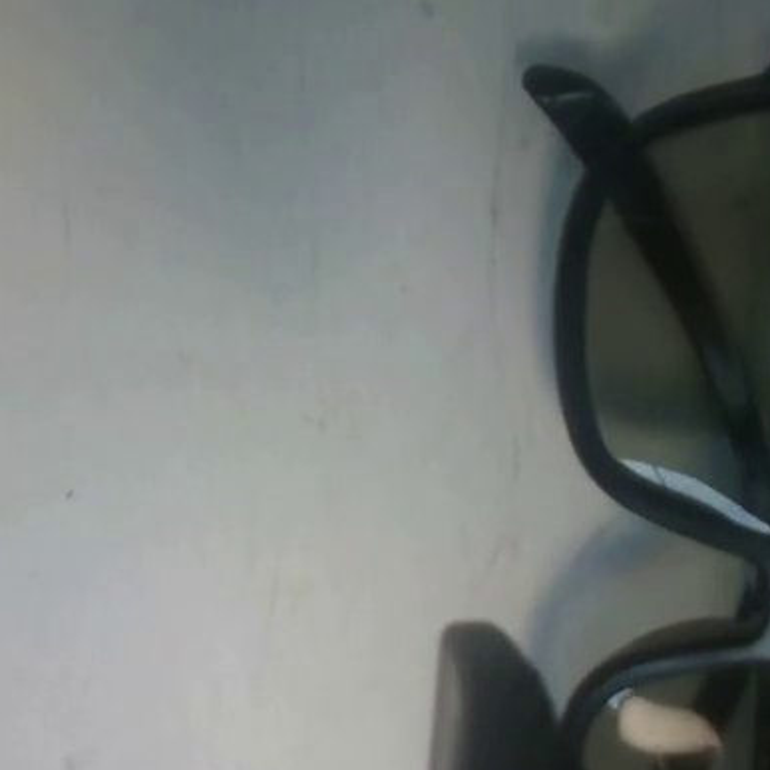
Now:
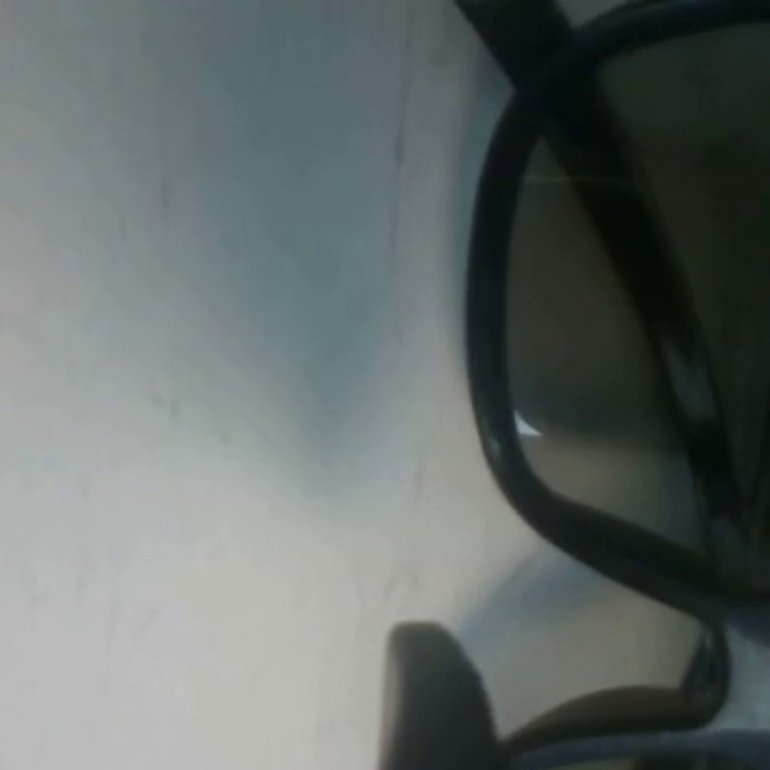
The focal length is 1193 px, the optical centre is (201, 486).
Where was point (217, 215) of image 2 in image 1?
[355, 271]
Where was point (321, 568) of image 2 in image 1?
[441, 539]
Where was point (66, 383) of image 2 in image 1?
[240, 406]
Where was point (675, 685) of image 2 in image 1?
[729, 613]
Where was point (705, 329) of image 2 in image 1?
[737, 335]
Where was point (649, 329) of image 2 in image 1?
[693, 337]
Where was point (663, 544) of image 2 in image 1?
[713, 504]
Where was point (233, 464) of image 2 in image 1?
[370, 462]
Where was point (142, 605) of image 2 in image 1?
[300, 577]
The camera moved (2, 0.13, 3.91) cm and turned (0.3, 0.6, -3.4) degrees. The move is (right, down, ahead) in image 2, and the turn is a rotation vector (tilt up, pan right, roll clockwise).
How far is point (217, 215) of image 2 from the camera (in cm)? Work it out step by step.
In image 1: (355, 271)
Lens distortion: small
Corrected for the turn = (355, 271) rotated by (-0.3, -0.6, 3.4) degrees = (354, 287)
Shift in x = 354 − 217 = 137 px
Pixels from centre = 354 − 201 = 153 px
Depth = (focal length × move right − pixels from centre × move ahead) ÷ shift = (1193 × 2 − 153 × 3.91) ÷ 137 = (2386 − 598.23) ÷ 137 = 1787.77 ÷ 137 = 13.0 cm
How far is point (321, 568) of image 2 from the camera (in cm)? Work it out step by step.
In image 1: (441, 539)
Lens distortion: small
Corrected for the turn = (441, 539) rotated by (-0.3, -0.6, 3.4) degrees = (424, 559)
Shift in x = 424 − 321 = 103 px
Pixels from centre = 424 − 201 = 223 px
Depth = (focal length × move right − pixels from centre × move ahead) ÷ shift = (1193 × 2 − 223 × 3.91) ÷ 103 = (2386 − 871.93) ÷ 103 = 1514.07 ÷ 103 = 14.7 cm
